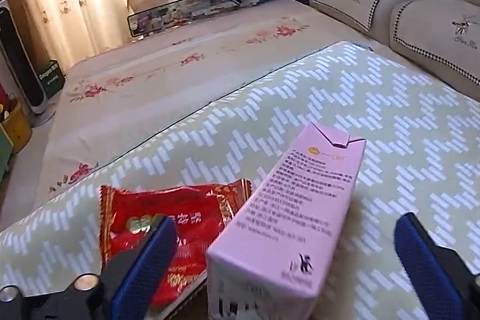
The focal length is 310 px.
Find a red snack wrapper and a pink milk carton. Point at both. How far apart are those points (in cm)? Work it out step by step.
Red snack wrapper: at (199, 212), depth ~ 17.2 cm
Pink milk carton: at (269, 261), depth ~ 9.1 cm
Offset across the image ~ 4.4 cm
Depth offset = 17.2 - 9.1 = 8.1 cm
Total distance = sqrt(offset across the image**2 + depth offset**2) = sqrt(4.4**2 + 8.1**2) = 9.2 cm
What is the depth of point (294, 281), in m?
0.087
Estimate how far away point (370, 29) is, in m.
1.525
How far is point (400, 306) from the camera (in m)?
0.143
